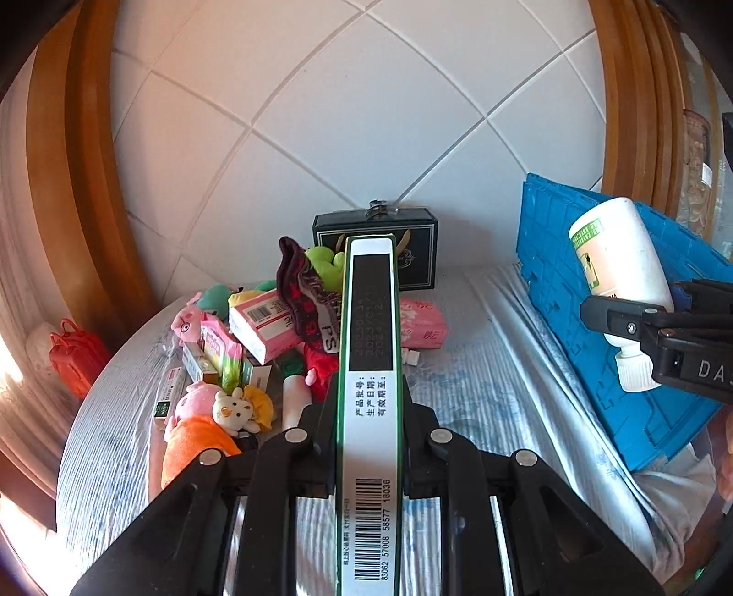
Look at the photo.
Please report the distance between the lens and the point at (536, 383). Answer: 40.9 cm, roughly.
Checking: how far is the point at (133, 399) from the point at (166, 358)? Answer: It's about 13.0 cm.
what depth is the point at (445, 234) at Answer: Somewhere near 74.0 cm.
